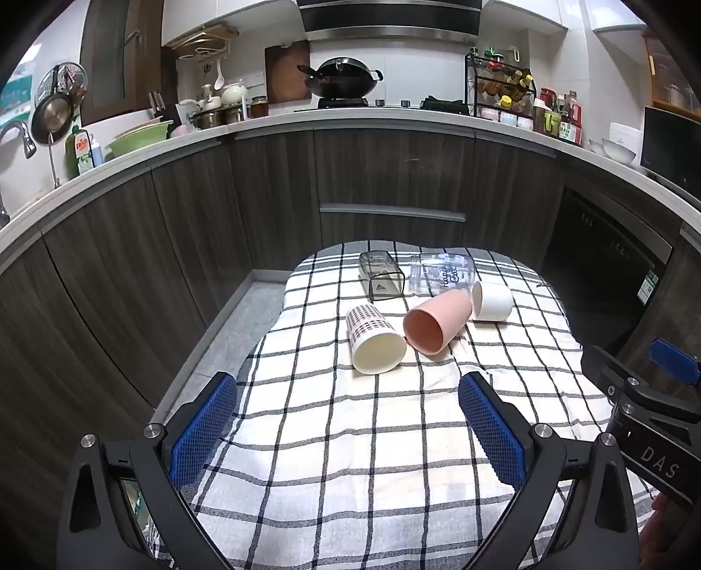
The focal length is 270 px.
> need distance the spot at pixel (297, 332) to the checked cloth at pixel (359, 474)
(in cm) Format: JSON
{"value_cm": 24.6}
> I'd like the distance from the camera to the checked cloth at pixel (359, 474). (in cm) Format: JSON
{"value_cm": 24.9}
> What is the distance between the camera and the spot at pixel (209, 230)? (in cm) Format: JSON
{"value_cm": 93.8}
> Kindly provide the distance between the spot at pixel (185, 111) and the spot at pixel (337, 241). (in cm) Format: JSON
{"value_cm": 121.3}
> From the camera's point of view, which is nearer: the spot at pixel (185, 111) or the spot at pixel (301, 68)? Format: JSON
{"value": "spot at pixel (301, 68)"}
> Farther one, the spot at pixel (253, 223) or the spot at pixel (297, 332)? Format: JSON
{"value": "spot at pixel (253, 223)"}
